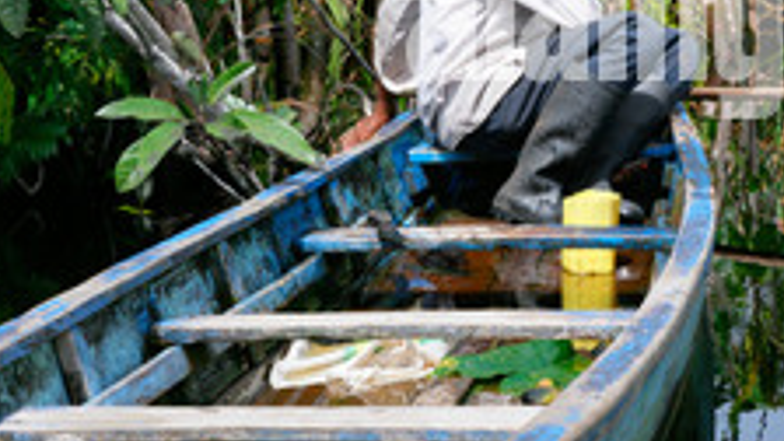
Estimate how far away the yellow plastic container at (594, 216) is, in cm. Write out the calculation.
Endpoints: (592, 188), (587, 276)
Actual span ≈ 22.1 cm
Span in pixels = sqrt((592 - 587)^2 + (276 - 188)^2) = 88 px
Focal length ≈ 1410 px
Depth = focal length * actual span / span in pixels = 1410 * 22.1 / 88 = 354.1 cm
